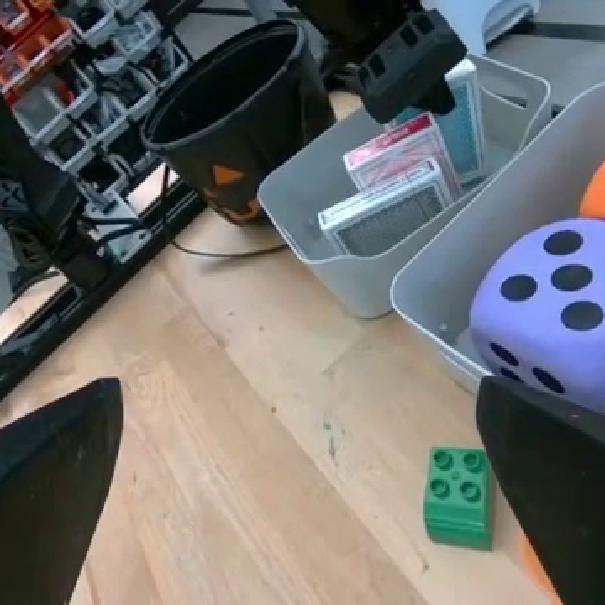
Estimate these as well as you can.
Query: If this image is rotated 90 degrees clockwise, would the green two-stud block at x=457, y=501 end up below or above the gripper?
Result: below
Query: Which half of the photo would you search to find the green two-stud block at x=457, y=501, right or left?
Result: right
